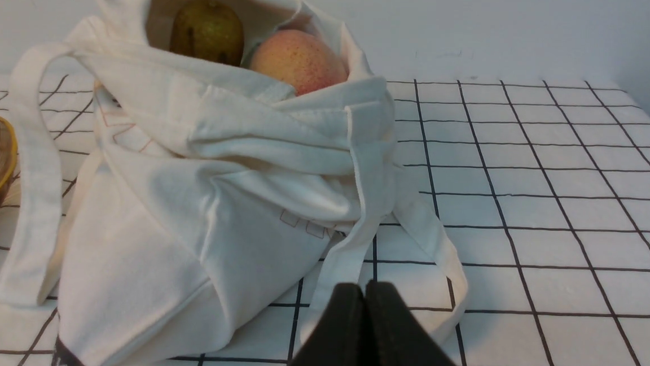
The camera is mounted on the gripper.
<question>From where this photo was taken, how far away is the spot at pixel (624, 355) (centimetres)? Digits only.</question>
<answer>28</answer>
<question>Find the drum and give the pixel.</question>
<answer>No drum in view.</answer>
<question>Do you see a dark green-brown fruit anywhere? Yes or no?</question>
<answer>Yes.</answer>
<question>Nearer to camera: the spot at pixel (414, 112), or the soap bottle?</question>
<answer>Can't see any soap bottle.</answer>
